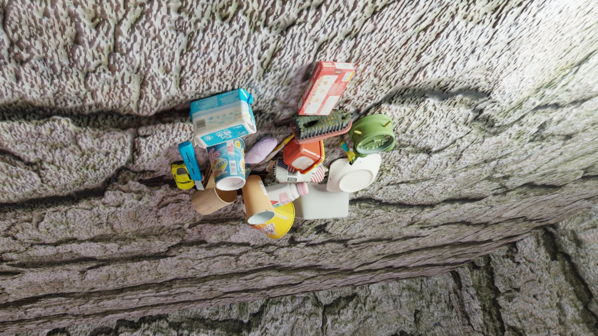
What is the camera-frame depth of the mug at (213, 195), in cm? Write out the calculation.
Opposite edges: (191, 202), (236, 192)
True span across the view: about 13.0 cm
Span in pixels = sqrt((236 - 191)^2 + (202 - 192)^2) = 46 px
Focal length: about 430 px
Depth = focal length * true span / span in pixels = 430 * 13.0 / 46 = 121.5 cm
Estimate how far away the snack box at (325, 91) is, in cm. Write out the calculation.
Opposite edges: (339, 62), (312, 115)
True span across the view: about 12.7 cm
Span in pixels = sqrt((339 - 312)^2 + (115 - 62)^2) = 59 px
Depth = focal length * true span / span in pixels = 430 * 12.7 / 59 = 92.6 cm
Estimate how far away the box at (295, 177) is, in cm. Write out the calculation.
Opposite edges: (266, 168), (324, 176)
True span across the view: about 15.9 cm
Span in pixels = sqrt((324 - 266)^2 + (176 - 168)^2) = 59 px
Depth = focal length * true span / span in pixels = 430 * 15.9 / 59 = 115.9 cm
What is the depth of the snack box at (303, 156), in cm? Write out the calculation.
Opposite edges: (283, 156), (324, 156)
True span across the view: about 10.6 cm
Span in pixels = 324 - 283 = 41 px
Depth = focal length * true span / span in pixels = 430 * 10.6 / 41 = 111.2 cm
